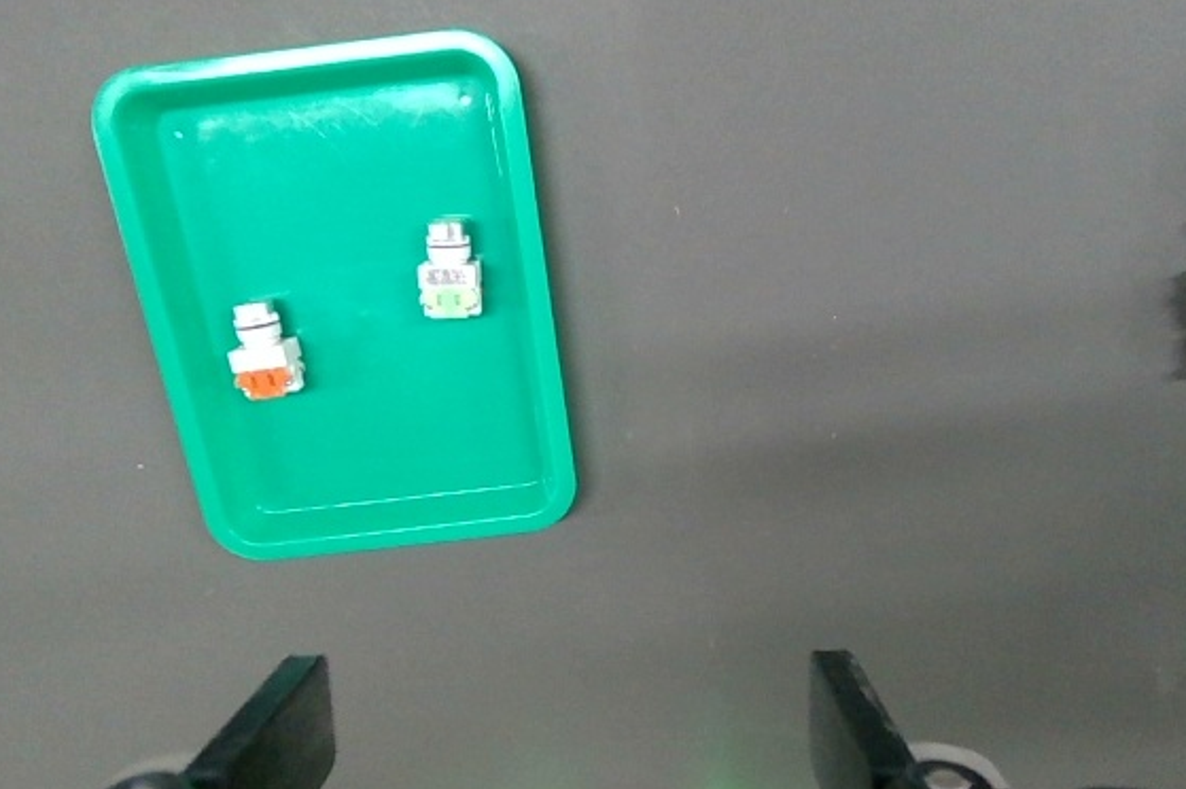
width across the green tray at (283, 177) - 26.1 cm
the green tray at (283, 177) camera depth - 53.4 cm
